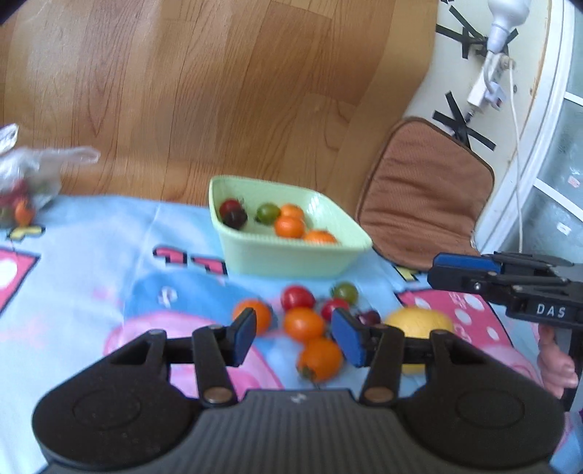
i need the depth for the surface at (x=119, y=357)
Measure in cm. 6.7
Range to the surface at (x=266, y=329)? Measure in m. 0.208
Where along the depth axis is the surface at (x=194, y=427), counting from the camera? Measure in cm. 4.5
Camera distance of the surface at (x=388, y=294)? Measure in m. 0.310
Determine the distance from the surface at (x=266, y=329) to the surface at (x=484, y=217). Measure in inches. 26.9
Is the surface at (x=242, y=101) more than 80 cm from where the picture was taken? No
